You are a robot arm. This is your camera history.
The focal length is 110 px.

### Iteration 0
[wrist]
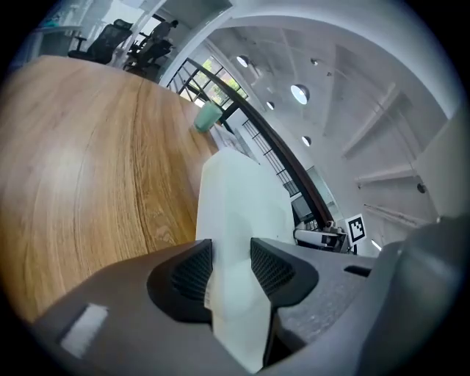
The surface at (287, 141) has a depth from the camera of 5.71 metres.

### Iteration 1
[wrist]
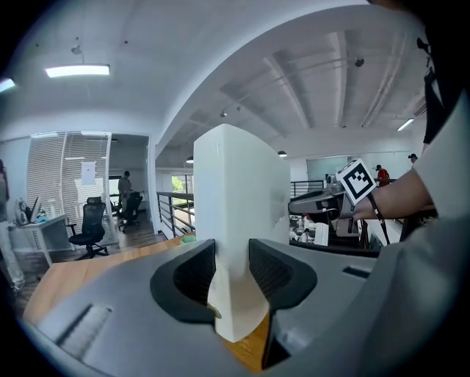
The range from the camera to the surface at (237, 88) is 2.46 metres.
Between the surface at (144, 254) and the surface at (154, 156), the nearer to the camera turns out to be the surface at (144, 254).
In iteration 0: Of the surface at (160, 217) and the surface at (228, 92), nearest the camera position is the surface at (160, 217).
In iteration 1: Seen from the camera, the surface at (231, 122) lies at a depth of 3.94 metres.
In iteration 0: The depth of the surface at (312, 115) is 4.09 metres.
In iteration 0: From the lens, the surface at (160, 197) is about 0.17 metres away.
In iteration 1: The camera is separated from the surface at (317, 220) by 0.23 metres.
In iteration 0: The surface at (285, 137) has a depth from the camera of 5.75 metres.
